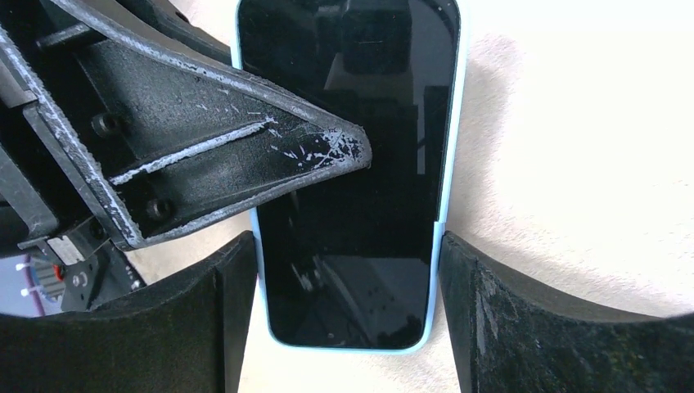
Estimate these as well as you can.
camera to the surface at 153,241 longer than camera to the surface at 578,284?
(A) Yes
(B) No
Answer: (B)
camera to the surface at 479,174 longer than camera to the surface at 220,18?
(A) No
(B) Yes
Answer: (A)
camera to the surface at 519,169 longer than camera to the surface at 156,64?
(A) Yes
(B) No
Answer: (A)
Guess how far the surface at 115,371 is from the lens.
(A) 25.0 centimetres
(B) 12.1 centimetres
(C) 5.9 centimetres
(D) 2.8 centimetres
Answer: (C)
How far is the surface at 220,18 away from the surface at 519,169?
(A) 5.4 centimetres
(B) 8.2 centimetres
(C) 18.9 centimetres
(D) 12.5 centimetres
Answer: (C)
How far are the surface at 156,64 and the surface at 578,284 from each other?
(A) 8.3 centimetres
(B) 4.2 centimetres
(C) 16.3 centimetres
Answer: (C)
